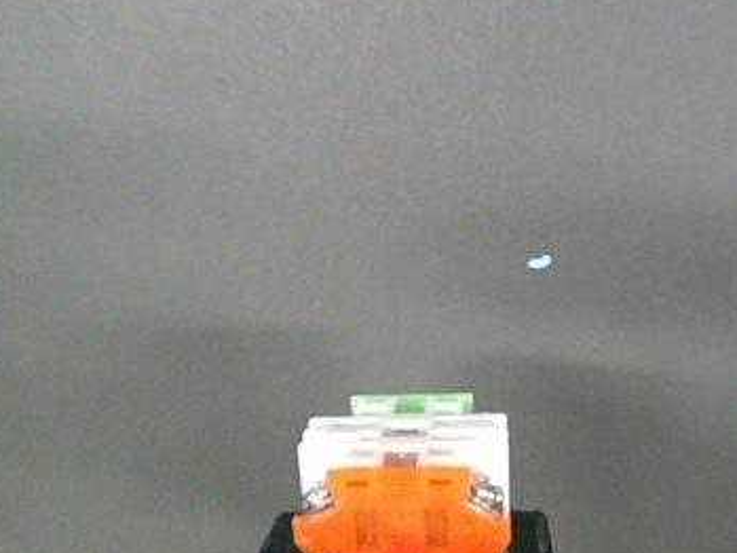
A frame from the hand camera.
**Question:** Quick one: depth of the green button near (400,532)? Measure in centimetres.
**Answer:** 13.9 cm

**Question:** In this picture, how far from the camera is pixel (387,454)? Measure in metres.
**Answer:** 0.147 m

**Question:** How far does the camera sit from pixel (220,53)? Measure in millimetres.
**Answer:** 234 mm

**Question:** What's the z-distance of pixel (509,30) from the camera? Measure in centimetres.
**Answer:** 21.8 cm

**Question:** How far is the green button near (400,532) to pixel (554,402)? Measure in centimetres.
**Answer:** 11.7 cm

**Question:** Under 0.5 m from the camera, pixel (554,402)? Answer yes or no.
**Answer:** yes

